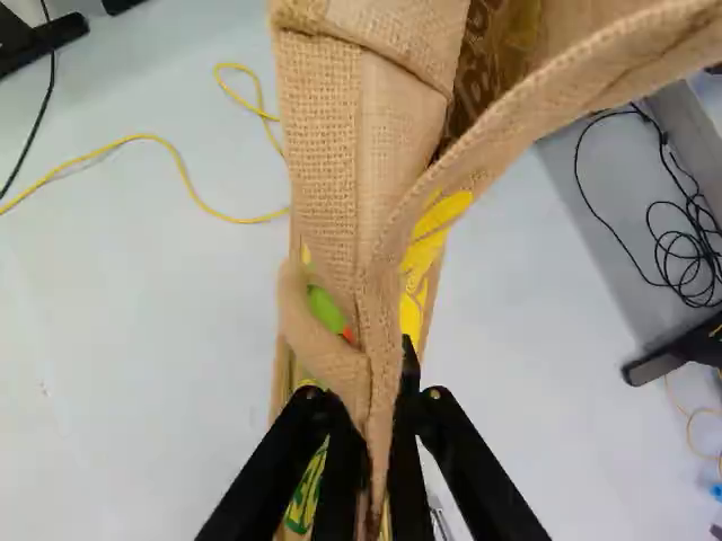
### How far is the point at (214, 51) from me, looking through this camera?
(1) 90.7 cm
(2) 52.7 cm
(3) 30.7 cm
(4) 156.1 cm
(1) 90.7 cm

### From the camera, how far is the point at (203, 273)?
(1) 85.1 cm
(2) 120.8 cm
(1) 85.1 cm

### The point at (445, 434) from the point at (467, 485), distance (centimeters)?
1.8 cm

### How far does the point at (271, 260) lie from the point of view of this shot?
(1) 178.7 cm
(2) 124.1 cm
(3) 59.9 cm
(4) 86.2 cm
(4) 86.2 cm

### whether the point at (445, 434) is farther from the viewer than the point at (556, 304)
(1) No
(2) Yes
(1) No

